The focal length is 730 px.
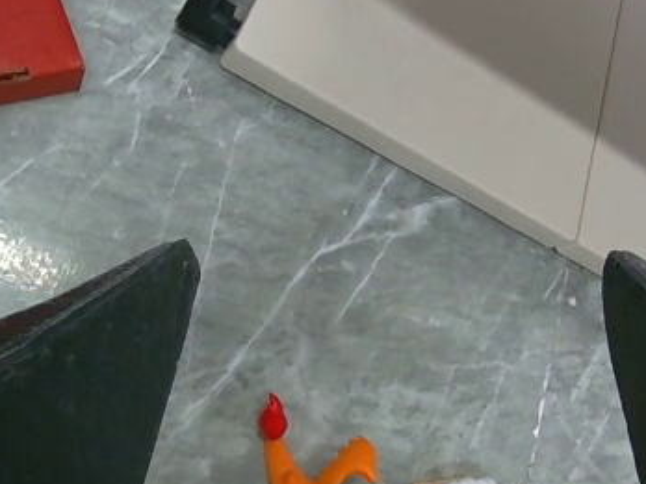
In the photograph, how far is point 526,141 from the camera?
1.392ft

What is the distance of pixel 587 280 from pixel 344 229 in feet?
0.58

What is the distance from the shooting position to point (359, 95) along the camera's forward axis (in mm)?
381

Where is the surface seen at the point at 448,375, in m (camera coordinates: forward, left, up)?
(0.404, -0.070, -0.074)

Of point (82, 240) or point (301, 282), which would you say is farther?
point (301, 282)

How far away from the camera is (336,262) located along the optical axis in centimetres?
38.8

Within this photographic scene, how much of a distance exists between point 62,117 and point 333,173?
0.14 metres

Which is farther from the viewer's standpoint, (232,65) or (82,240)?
(232,65)

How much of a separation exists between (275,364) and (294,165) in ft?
0.33

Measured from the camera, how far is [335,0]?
1.261 ft

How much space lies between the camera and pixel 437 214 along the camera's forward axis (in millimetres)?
419

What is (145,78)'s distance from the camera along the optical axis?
363mm

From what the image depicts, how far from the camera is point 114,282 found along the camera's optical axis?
12.4cm

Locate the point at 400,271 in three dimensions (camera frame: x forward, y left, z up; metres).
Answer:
(0.403, -0.043, -0.016)

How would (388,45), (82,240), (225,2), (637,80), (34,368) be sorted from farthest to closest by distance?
(637,80) > (388,45) > (225,2) > (82,240) > (34,368)

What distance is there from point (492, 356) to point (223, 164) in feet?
0.61

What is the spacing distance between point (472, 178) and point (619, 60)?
6.43 inches

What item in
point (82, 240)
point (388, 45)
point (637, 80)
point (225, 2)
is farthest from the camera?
point (637, 80)

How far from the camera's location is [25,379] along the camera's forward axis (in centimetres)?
9.5

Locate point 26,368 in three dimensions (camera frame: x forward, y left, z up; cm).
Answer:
(9.5, 3.6, -1.5)

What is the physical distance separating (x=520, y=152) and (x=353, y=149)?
10.2 centimetres

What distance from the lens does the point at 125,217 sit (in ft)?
1.14

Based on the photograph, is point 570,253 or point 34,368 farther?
point 570,253
